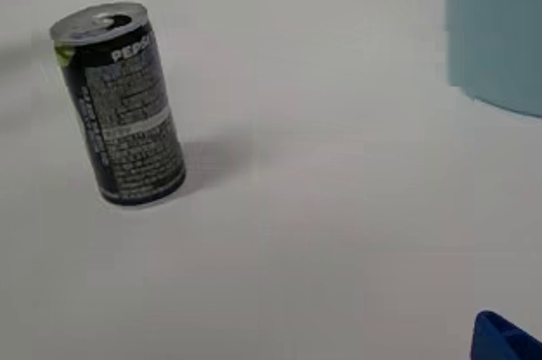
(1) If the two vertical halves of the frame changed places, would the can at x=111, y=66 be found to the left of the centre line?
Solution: No
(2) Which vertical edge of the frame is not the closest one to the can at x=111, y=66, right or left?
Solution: Right
